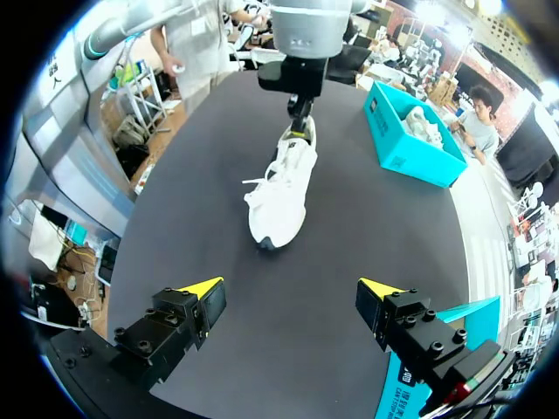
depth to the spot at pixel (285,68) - 211 millimetres
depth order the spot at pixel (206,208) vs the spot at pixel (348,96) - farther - the spot at pixel (348,96)
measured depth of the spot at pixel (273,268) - 329 millimetres
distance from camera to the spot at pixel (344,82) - 1425 millimetres
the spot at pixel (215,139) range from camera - 463 millimetres
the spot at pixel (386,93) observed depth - 554 millimetres
